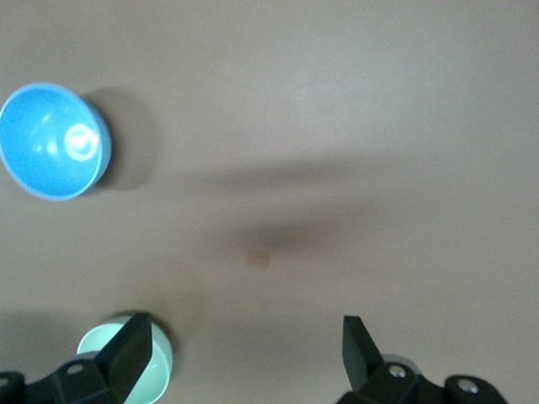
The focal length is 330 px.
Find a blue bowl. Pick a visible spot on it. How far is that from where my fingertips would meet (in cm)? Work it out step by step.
Where the fingertips would meet: pixel (250, 321), depth ≈ 16.4 cm
Blue bowl: pixel (51, 138), depth ≈ 41.3 cm
Ahead = object depth − fingertip depth = 41.3 − 16.4 = 24.9 cm
Right of the fingertips ≈ -27.1 cm
Down from the fingertips ≈ -14.3 cm
Total distance = √(ahead² + right² + down²) = √(24.9² + (-27.1)² + (-14.3)²) = 39.5 cm
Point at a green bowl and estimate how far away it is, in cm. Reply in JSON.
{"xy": [153, 373], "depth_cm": 46.1}
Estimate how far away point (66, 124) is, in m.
0.41
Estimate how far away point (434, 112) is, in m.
0.38
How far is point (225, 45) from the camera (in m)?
0.39
